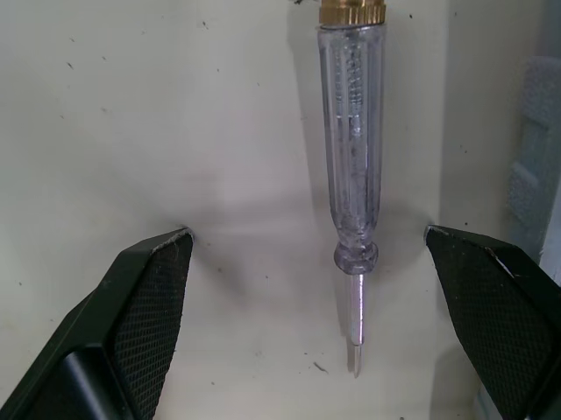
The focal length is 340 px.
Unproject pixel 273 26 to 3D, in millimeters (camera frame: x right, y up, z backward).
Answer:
(-1, 41, -74)

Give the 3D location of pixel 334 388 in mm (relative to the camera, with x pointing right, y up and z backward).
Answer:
(22, -71, -137)

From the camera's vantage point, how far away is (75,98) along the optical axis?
0.271ft

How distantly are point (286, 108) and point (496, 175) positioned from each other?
5.7 centimetres

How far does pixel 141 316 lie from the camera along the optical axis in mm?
67

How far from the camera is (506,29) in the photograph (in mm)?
72

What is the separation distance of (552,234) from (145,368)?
3.75 inches

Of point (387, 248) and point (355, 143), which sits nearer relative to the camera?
point (355, 143)

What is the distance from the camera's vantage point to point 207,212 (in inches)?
3.81

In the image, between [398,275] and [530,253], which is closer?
[530,253]

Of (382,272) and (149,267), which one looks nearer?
(149,267)

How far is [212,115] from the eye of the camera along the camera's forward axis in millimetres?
84

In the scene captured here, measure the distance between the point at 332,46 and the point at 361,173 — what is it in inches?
1.18

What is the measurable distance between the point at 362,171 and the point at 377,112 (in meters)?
0.015

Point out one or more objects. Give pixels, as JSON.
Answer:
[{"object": "clear-handled screwdriver", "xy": [351, 175]}]

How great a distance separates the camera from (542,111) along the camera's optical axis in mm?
77

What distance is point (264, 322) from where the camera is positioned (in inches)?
4.65

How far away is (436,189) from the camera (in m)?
0.092
